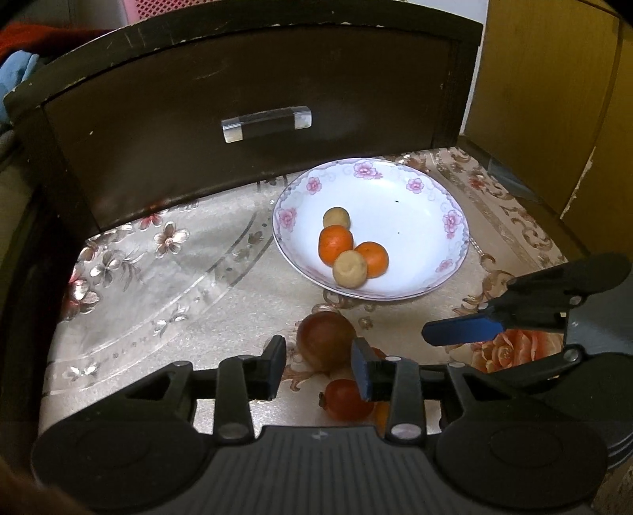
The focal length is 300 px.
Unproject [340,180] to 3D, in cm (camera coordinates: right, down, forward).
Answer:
(2.3, -10.1, 30.5)

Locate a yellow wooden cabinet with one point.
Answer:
(554, 99)

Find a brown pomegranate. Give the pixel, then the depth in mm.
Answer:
(326, 341), 188 mm

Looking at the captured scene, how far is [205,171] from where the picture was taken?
0.936ft

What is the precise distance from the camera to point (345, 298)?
245 millimetres

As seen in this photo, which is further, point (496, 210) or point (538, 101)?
point (538, 101)

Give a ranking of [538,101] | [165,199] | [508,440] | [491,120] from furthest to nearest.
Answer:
1. [491,120]
2. [538,101]
3. [165,199]
4. [508,440]

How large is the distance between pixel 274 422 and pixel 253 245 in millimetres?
162

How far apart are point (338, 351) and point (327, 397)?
3.1cm

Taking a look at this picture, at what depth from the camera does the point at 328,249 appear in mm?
232

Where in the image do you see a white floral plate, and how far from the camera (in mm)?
[419, 222], 282 mm

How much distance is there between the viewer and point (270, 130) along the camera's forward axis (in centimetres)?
26.1

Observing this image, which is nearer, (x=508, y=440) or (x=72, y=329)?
(x=508, y=440)

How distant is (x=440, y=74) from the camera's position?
0.270 m

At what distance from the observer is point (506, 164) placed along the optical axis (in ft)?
2.286

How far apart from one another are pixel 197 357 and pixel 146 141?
210mm

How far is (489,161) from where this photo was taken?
2.486 ft

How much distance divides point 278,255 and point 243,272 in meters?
0.036

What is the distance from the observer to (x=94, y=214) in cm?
26.1

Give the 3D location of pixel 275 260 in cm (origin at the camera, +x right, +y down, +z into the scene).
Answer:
(-3.9, -1.3, 26.7)
